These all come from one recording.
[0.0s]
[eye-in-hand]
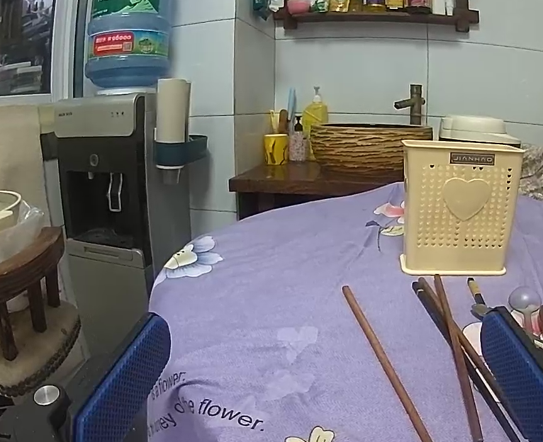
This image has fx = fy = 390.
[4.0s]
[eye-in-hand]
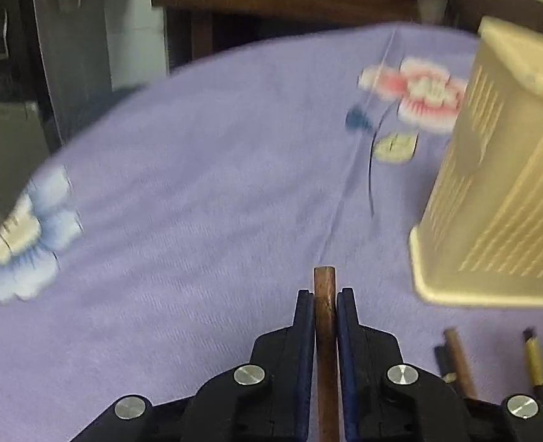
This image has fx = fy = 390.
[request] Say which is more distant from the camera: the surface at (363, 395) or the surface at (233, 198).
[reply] the surface at (233, 198)
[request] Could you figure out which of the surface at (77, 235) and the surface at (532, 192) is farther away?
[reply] the surface at (77, 235)
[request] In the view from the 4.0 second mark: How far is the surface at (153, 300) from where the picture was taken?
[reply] 8.6 inches
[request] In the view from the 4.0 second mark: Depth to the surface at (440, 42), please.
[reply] 18.5 inches
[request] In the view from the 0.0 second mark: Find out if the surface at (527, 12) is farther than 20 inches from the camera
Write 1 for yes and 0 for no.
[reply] 1
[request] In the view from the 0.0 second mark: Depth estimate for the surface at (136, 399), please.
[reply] 3.5 inches
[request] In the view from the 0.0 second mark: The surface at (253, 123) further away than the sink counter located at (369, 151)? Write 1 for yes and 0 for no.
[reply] 1
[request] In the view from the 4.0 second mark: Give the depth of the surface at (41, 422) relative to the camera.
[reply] 6.4 inches
